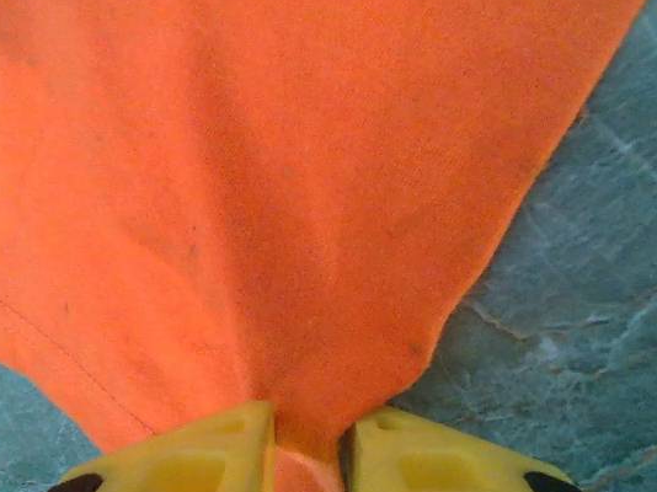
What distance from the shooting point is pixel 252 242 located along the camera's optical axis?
0.10 metres

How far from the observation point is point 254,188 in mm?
93

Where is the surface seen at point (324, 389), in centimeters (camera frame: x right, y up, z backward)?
(-0.1, -2.7, -9.1)

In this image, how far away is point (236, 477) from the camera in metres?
0.06

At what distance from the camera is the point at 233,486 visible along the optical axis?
6.2cm

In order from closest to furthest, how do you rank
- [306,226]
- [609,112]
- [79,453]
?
[609,112] < [306,226] < [79,453]

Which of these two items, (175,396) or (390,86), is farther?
(175,396)

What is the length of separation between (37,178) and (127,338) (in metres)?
0.05

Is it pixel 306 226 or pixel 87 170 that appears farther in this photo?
pixel 87 170

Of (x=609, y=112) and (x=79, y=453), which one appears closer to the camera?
(x=609, y=112)

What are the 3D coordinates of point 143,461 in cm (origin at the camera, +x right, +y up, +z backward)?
(-2.6, -3.1, -6.7)

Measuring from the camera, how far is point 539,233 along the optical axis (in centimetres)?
7.6

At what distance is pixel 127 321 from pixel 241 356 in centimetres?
3.8

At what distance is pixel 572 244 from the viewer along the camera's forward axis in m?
0.07

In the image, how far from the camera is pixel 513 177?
0.07 metres

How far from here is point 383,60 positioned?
78mm

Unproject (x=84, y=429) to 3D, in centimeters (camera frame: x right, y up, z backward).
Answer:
(-6.9, -5.2, -13.3)

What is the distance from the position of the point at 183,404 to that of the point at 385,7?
0.09 meters

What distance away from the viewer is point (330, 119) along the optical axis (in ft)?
0.27

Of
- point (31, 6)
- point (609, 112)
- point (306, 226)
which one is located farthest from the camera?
point (31, 6)

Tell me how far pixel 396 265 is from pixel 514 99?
0.03 meters

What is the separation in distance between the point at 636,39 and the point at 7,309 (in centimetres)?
16.5

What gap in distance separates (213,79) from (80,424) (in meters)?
0.10
